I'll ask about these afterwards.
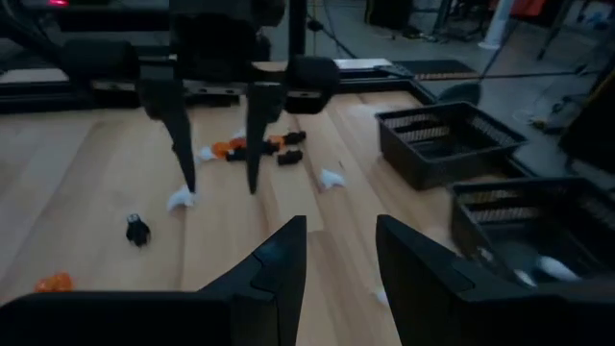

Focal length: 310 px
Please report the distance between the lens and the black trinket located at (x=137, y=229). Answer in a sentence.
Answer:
The camera sees the black trinket located at (x=137, y=229) at a depth of 11.3 inches.
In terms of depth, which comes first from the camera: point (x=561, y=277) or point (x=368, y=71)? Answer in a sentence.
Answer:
Of point (x=368, y=71) and point (x=561, y=277), the one nearer the lens is point (x=561, y=277).
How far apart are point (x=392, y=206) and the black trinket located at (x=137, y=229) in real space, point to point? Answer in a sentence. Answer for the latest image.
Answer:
The real-world distance between point (x=392, y=206) and the black trinket located at (x=137, y=229) is approximately 10.1 inches.
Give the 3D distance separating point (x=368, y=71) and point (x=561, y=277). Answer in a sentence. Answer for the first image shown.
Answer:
From point (x=368, y=71) to point (x=561, y=277) it is 18.4 inches.
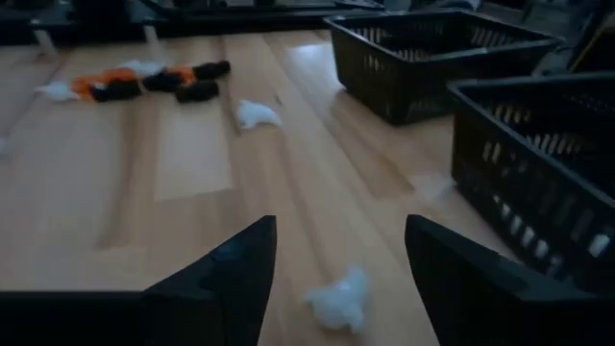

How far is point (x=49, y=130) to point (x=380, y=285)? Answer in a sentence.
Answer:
The estimated distance from point (x=380, y=285) to point (x=49, y=130) is 9.2 inches.
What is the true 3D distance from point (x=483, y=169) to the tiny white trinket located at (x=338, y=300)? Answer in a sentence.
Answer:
Measured in 3D, the distance from point (x=483, y=169) to the tiny white trinket located at (x=338, y=300) is 3.6 inches.
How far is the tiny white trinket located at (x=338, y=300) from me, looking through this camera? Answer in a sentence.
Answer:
Along the camera's viewing axis, the tiny white trinket located at (x=338, y=300) is 4.7 inches out.
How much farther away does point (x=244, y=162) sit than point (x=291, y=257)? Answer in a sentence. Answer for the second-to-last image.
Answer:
Depth-wise, point (x=244, y=162) exceeds point (x=291, y=257) by 12.6 inches.
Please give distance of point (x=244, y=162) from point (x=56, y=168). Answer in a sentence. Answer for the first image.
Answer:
Going straight from point (x=244, y=162) to point (x=56, y=168) covers 8.6 inches.
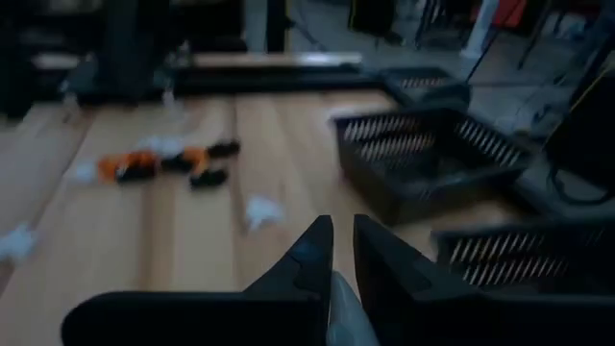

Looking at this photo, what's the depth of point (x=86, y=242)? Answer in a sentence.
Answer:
Judging by eye, point (x=86, y=242) is 8.4 inches from the camera.
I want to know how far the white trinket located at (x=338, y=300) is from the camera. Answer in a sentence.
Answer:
From the viewpoint of this photo, the white trinket located at (x=338, y=300) is 3.4 inches away.
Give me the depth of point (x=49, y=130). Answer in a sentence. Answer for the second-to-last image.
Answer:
The range from the camera to point (x=49, y=130) is 8.2 inches.
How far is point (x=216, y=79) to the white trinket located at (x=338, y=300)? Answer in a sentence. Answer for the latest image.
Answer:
The 3D distance between point (x=216, y=79) and the white trinket located at (x=338, y=300) comes to 15.8 inches.
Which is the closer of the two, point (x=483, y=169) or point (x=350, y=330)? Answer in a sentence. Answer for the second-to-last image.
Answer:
Of point (x=483, y=169) and point (x=350, y=330), nearest the camera position is point (x=350, y=330).
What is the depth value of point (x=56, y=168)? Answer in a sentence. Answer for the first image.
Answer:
The range from the camera to point (x=56, y=168) is 14.3 inches.
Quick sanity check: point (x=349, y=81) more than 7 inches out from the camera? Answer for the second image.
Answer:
yes
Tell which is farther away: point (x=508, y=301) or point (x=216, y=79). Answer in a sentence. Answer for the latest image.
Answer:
Between point (x=508, y=301) and point (x=216, y=79), the one lying at greater depth is point (x=216, y=79).
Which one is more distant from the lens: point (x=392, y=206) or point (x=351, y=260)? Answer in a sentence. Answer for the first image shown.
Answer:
Comparing point (x=392, y=206) with point (x=351, y=260), the object at greater depth is point (x=392, y=206).
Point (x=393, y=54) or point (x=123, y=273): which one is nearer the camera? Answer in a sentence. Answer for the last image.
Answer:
In the comparison between point (x=393, y=54) and point (x=123, y=273), the closer to the camera is point (x=123, y=273).
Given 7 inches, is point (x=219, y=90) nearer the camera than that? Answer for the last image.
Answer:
no
